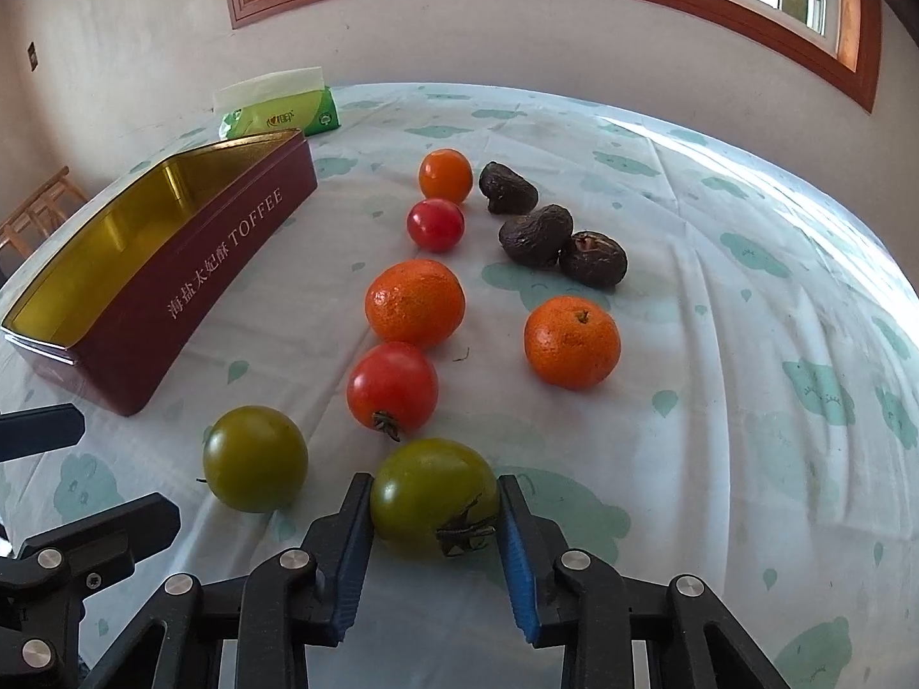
Query: Would the claim 'the dark fruit at (x=592, y=260) sits to the left of the green tissue pack from the camera's view' be accurate?
Result: No
Query: Cropping away the half of the image with the green tissue pack, which half would be kept, right or left?
Result: Right
Query: After mirroring the image left-to-right, would the glossy red tomato at (x=393, y=384) sit to the left or right of the dark fruit at (x=592, y=260)?
Result: Right
Query: If the photo is trimmed a little at a time from the top, which of the glossy red tomato at (x=393, y=384) or the green tissue pack gets cut off first?
Result: The green tissue pack
Query: With view-space z negative in front of the camera, would the dark fruit at (x=592, y=260) or the green tissue pack have a z of smaller magnitude? Answer the green tissue pack or the dark fruit at (x=592, y=260).
Result: The dark fruit
